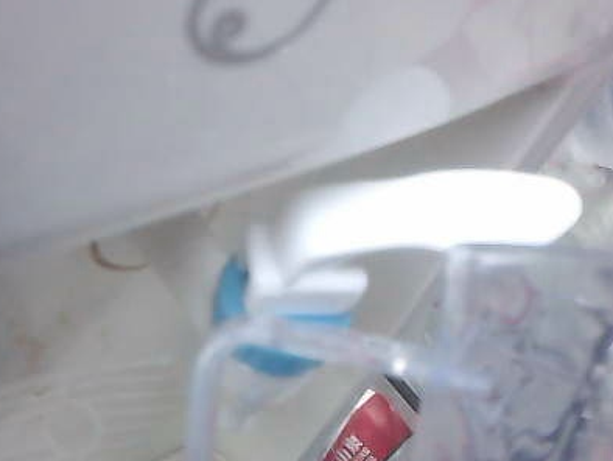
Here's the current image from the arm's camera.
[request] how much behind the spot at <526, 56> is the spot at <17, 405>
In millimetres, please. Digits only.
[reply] 70
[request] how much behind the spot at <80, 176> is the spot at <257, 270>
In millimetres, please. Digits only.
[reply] 39
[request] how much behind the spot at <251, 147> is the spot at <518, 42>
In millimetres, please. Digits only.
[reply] 25
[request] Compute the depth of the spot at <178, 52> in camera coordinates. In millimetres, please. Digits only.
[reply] 65
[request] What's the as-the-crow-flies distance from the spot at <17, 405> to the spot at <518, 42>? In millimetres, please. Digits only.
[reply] 152
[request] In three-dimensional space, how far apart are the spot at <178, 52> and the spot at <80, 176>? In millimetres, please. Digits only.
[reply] 16
